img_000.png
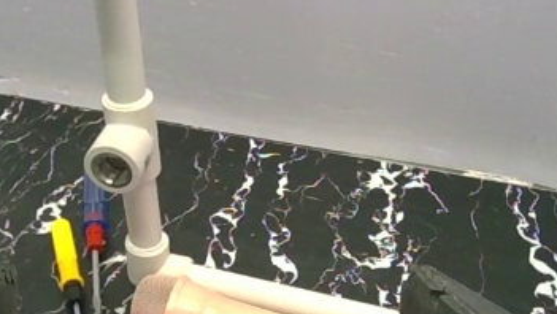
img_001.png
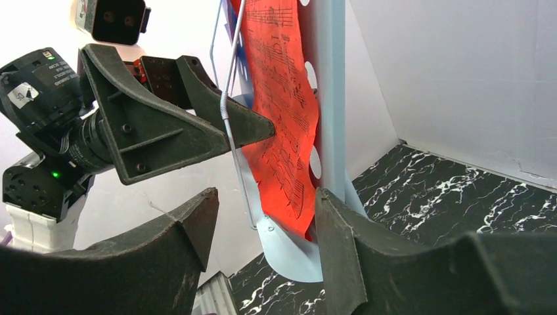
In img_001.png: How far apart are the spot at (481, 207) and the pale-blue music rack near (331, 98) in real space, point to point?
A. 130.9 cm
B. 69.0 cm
B
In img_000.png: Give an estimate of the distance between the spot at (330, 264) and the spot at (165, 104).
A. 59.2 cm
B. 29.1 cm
B
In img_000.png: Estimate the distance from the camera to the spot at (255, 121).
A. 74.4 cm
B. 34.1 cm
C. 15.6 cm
A
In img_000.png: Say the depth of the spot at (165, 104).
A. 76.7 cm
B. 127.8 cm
A
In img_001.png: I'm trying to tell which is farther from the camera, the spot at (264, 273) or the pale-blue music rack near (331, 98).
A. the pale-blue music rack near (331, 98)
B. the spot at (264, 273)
B
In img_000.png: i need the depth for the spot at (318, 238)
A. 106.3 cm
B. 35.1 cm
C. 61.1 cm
C
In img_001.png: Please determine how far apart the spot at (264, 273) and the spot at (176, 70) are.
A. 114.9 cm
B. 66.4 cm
B
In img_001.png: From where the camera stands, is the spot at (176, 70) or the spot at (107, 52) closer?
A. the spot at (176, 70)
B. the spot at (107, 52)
B
